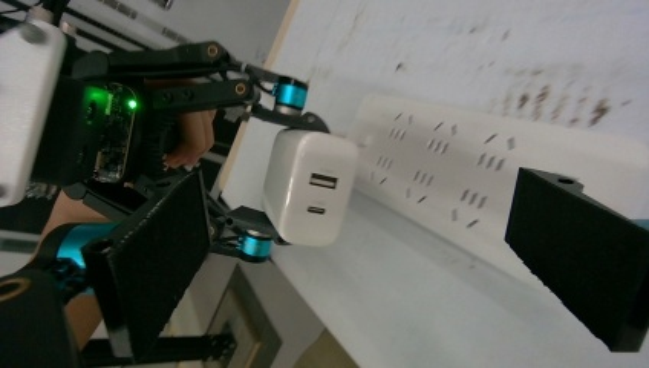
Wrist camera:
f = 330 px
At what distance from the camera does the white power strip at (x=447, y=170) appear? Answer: ~228mm
